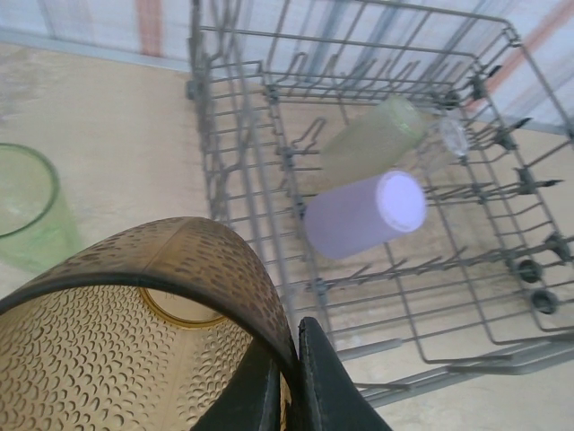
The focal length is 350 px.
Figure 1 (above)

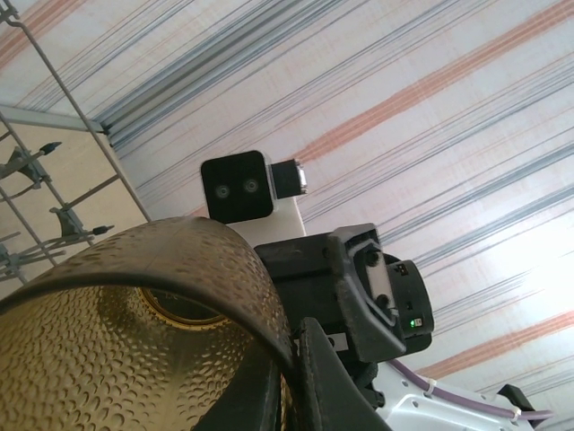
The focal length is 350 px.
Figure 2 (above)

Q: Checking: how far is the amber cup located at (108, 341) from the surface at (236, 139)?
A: 628 millimeters.
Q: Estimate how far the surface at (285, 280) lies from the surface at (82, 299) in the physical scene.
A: 96 millimeters.
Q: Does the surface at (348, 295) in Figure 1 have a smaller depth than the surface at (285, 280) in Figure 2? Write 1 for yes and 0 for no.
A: 0
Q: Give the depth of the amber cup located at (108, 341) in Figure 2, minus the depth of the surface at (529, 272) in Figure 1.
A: -412 millimeters.
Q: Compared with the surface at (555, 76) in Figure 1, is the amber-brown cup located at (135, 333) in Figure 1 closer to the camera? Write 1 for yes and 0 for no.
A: 1
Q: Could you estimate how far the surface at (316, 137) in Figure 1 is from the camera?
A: 551 millimeters.
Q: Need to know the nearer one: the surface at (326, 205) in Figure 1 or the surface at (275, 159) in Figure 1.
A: The surface at (326, 205) in Figure 1.
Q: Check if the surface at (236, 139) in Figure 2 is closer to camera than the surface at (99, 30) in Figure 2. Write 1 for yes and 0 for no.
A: 0
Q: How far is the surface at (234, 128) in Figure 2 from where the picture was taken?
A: 711 millimeters.
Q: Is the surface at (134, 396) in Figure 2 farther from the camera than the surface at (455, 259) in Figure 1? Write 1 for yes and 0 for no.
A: 0
